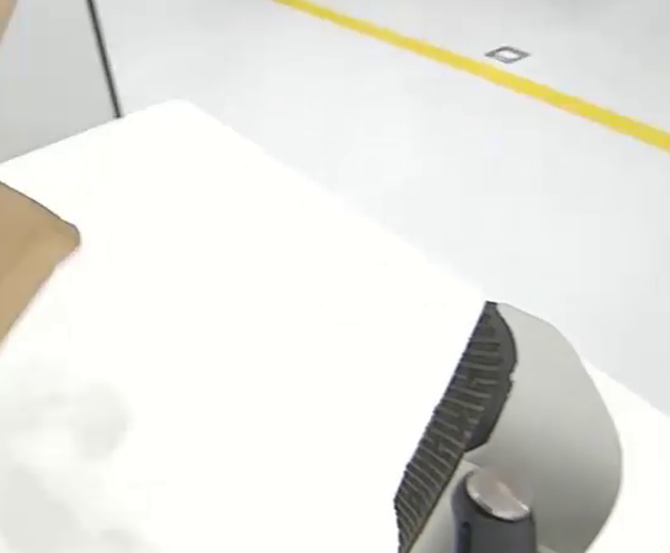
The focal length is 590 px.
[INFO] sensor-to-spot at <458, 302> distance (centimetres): 53
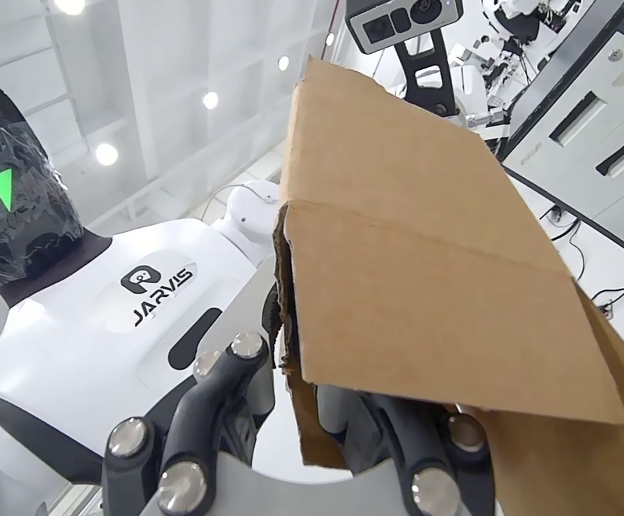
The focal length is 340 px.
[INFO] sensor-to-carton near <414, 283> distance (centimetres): 8
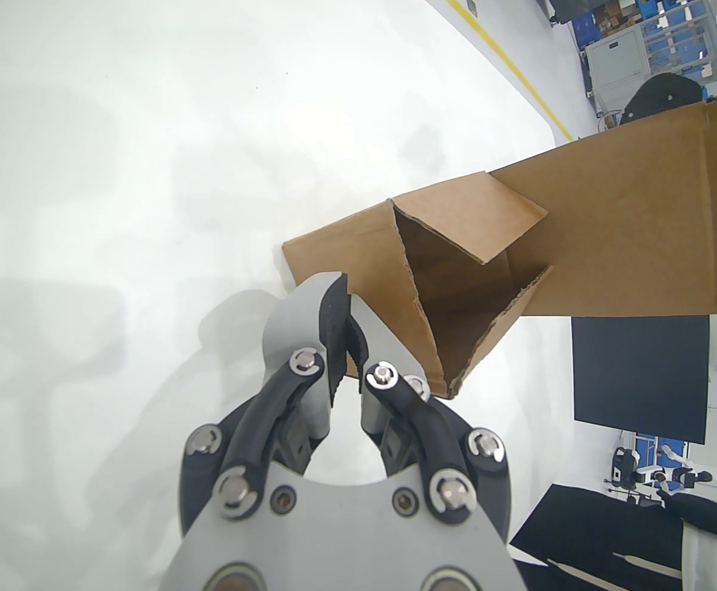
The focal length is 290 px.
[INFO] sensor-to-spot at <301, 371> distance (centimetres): 8
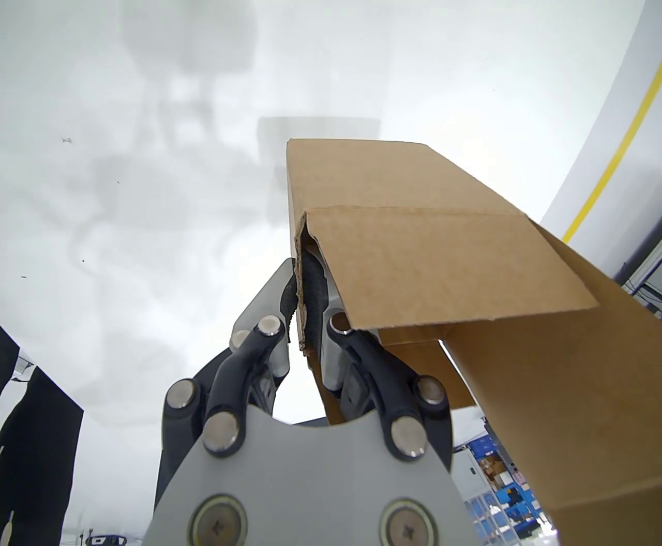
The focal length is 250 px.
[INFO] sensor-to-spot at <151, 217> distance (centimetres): 19
